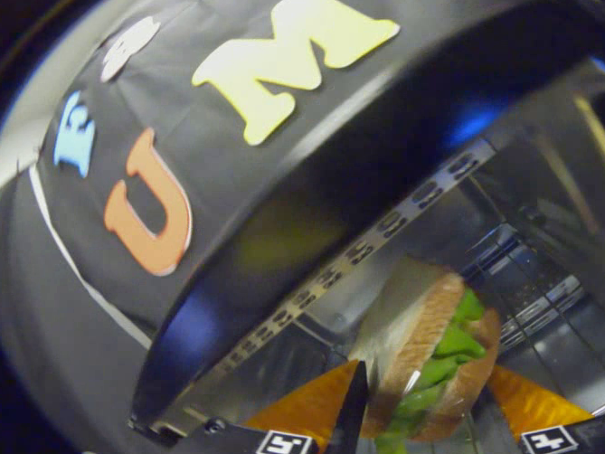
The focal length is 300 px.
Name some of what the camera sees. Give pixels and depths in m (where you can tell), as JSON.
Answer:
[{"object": "sandwich", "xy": [425, 351], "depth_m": 0.080}, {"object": "wire rack", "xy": [543, 342]}]

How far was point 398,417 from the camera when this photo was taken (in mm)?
84

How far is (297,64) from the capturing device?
0.466 metres

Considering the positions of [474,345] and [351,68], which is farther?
[351,68]

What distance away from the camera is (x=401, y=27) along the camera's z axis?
387 mm

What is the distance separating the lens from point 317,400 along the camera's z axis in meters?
0.090

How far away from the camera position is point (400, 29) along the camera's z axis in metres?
0.390

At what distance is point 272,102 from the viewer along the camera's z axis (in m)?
0.497

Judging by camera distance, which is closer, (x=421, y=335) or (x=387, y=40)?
(x=421, y=335)

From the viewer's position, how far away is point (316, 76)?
46.2cm

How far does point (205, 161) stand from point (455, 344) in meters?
0.553

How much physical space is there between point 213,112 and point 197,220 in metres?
0.238

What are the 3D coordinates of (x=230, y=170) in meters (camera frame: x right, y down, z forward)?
(-0.144, -0.119, 0.537)

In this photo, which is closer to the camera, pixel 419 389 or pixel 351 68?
pixel 419 389

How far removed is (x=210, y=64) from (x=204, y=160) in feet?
0.790

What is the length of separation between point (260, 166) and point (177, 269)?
32.5 centimetres

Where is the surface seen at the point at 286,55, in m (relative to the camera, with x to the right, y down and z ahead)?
(-0.067, -0.361, 0.467)

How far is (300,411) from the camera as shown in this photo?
83mm
